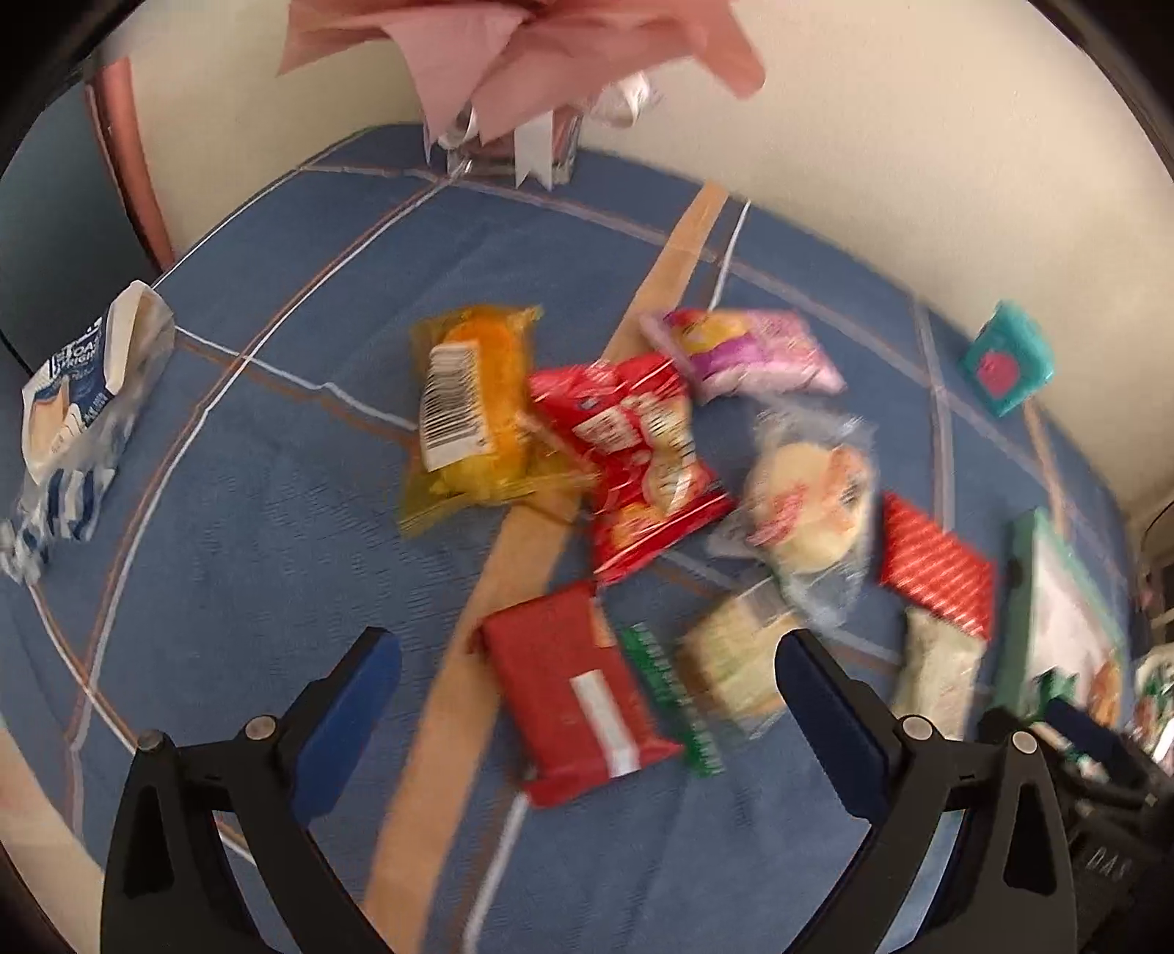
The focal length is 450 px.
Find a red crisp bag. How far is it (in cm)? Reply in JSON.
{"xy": [625, 415], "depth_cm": 15.8}
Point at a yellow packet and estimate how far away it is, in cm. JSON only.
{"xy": [483, 455], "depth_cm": 15.2}
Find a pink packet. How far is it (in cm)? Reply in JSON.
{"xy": [727, 349], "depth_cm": 19.7}
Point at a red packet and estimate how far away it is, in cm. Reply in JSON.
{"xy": [569, 687], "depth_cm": 13.7}
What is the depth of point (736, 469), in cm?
20.7
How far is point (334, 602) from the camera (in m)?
0.155
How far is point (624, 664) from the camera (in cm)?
14.5
